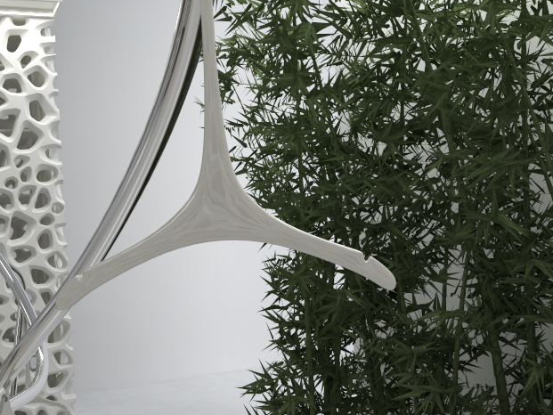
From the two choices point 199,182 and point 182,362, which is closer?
point 199,182

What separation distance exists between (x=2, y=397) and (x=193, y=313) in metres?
5.98

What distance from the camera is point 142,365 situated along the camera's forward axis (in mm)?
8207

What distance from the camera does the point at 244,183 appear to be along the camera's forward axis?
879cm

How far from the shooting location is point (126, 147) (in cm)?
828

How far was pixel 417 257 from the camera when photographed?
10.8 feet

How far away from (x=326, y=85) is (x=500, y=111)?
700 mm

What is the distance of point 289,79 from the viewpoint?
309 centimetres

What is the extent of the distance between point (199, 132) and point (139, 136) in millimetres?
669

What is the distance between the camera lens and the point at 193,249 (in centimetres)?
850

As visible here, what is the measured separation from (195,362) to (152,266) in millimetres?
1122

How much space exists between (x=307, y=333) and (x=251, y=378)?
15.2 feet

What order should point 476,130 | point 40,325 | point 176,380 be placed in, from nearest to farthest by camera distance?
1. point 40,325
2. point 476,130
3. point 176,380

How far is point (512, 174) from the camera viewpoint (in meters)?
2.71

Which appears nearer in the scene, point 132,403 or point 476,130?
point 476,130

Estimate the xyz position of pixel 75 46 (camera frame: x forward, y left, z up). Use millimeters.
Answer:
(8148, 2056, 1642)

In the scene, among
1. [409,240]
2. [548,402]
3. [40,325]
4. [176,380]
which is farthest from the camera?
[176,380]

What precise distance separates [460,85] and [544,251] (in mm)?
806

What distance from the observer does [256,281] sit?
8.76m

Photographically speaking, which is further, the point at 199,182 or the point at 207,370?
the point at 207,370

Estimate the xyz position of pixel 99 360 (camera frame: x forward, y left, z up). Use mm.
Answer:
(8039, 1801, -1553)

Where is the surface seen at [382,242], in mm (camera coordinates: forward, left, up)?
(3552, -478, -159)

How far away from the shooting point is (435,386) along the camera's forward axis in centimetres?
298
